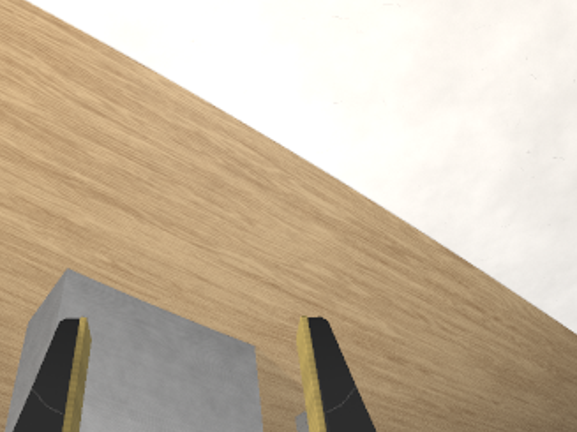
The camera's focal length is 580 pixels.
Operator: For the point at <13, 330> and the point at <74, 312>, which is farther from the camera?
Robot: The point at <13, 330>.
Operator: For the point at <200, 4> and the point at <134, 126>, which is farther from the camera?
Robot: The point at <134, 126>.
Operator: For the point at <55, 235> and the point at <385, 381>, which is farther from the camera?
Robot: The point at <385, 381>.
